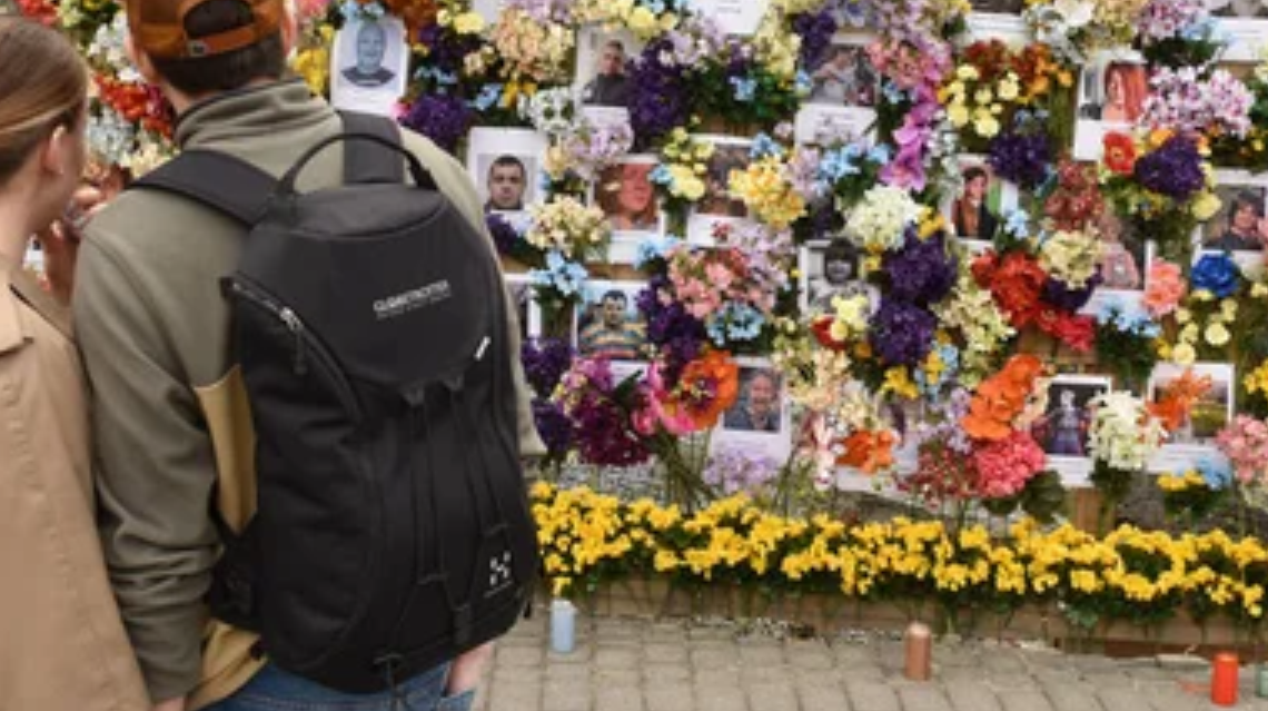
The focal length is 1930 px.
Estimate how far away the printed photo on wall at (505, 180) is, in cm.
590.2
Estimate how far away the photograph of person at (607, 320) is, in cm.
582.0
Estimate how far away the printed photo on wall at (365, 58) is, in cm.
587.9
